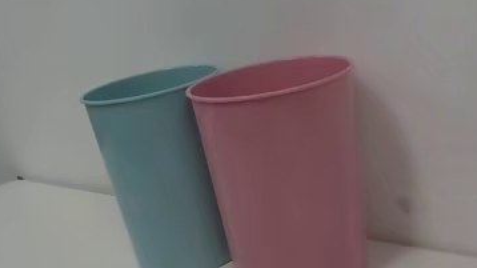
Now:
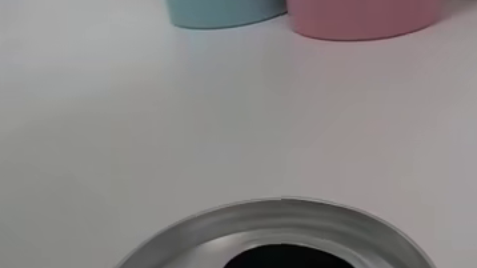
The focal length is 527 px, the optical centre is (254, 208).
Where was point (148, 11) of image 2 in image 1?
[121, 242]
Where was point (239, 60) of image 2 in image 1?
out of view
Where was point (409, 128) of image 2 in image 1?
out of view
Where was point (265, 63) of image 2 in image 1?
out of view
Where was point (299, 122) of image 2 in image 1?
out of view
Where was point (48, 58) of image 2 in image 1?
out of view
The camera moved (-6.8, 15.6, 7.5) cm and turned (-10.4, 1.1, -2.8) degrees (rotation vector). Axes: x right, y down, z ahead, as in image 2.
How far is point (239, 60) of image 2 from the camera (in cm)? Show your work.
Same point in image 1: out of view, so can't triangulate
Estimated depth ~ 47.1 cm
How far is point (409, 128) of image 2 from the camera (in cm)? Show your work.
Same point in image 1: out of view, so can't triangulate
Estimated depth ~ 32.8 cm
